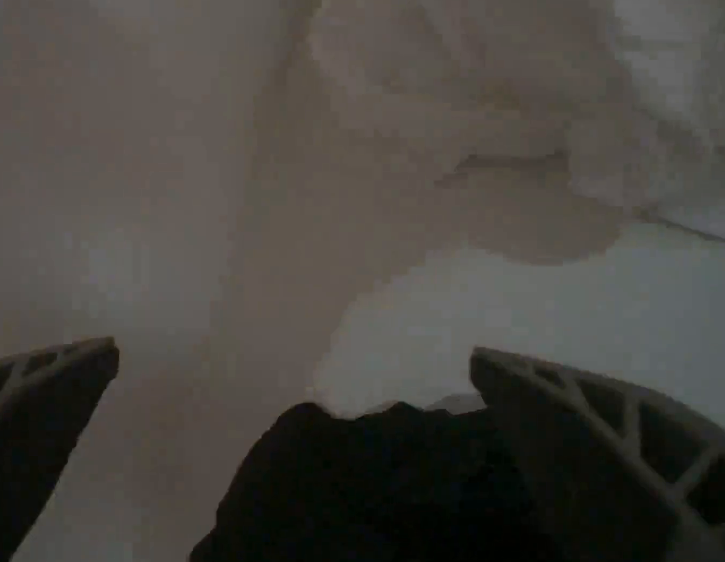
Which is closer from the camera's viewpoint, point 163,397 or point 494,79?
point 494,79

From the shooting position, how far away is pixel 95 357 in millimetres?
96

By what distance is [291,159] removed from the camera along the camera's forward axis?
46.2 cm

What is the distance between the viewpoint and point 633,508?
7.2cm

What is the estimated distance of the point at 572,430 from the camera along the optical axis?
3.35 inches

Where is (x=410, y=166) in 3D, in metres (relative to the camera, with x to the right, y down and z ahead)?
(0.037, -0.080, 0.372)

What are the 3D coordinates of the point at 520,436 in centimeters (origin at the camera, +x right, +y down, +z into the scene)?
(2.9, 2.8, 10.0)

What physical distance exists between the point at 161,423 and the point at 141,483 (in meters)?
0.053

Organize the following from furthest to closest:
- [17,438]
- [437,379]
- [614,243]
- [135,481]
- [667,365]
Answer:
1. [135,481]
2. [437,379]
3. [614,243]
4. [667,365]
5. [17,438]

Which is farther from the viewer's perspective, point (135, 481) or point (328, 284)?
point (135, 481)

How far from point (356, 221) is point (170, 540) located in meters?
0.298

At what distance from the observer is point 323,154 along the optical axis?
43.7 centimetres

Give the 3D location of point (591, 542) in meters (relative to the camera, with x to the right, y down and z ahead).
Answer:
(0.035, 0.040, 0.081)

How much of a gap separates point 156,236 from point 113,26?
0.592 feet

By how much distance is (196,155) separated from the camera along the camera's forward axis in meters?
0.450

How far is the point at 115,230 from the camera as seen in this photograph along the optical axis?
0.400 meters

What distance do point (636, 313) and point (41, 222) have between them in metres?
0.386

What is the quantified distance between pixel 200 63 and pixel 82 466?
1.184ft

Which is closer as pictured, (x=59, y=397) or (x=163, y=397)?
(x=59, y=397)

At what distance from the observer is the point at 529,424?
0.319 feet

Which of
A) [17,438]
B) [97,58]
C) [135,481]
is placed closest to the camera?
[17,438]

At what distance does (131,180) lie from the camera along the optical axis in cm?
40.6

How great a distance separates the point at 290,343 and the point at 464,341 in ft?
0.464
